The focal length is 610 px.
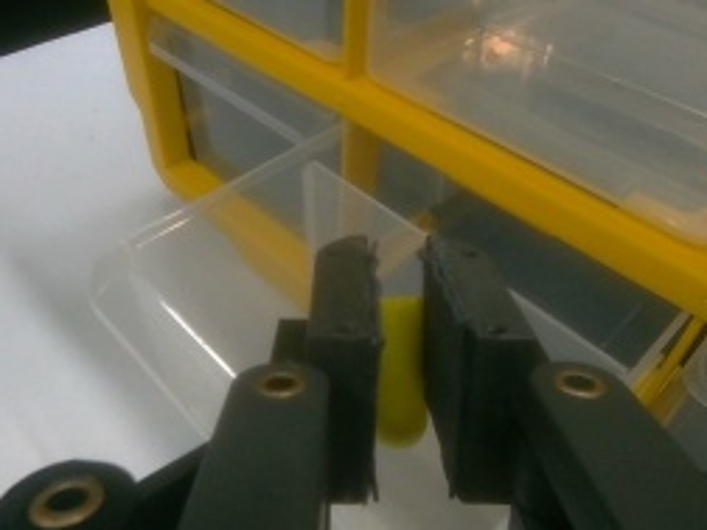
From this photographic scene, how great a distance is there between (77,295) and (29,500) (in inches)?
9.75

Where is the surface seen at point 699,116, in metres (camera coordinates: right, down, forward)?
(0.074, -0.032, 0.131)

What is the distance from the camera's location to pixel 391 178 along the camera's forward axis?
0.207m

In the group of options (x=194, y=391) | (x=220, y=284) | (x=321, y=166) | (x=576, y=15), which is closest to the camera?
(x=576, y=15)

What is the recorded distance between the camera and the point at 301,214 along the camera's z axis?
0.208m

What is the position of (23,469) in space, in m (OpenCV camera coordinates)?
(-0.122, 0.076, 0.225)

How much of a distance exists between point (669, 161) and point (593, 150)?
0.059 feet

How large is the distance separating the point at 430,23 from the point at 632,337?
102mm

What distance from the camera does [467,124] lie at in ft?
0.569

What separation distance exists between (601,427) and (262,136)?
21.2 cm

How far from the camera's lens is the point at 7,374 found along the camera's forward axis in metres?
0.253

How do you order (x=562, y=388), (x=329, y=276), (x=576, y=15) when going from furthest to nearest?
(x=576, y=15) → (x=329, y=276) → (x=562, y=388)

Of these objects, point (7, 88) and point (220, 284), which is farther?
point (7, 88)

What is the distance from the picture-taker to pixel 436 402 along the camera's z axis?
0.087 meters

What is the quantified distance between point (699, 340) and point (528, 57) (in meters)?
0.081

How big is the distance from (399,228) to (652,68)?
7.6 centimetres

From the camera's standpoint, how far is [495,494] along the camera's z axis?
3.15 inches

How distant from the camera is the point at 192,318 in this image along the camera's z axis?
0.899 ft

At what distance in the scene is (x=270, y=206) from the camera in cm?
19.6

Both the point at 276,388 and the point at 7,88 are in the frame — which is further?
the point at 7,88

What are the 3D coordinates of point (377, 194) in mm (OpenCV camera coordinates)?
(8, -25, 215)

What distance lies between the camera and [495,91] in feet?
0.533

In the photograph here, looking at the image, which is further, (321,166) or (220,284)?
(220,284)
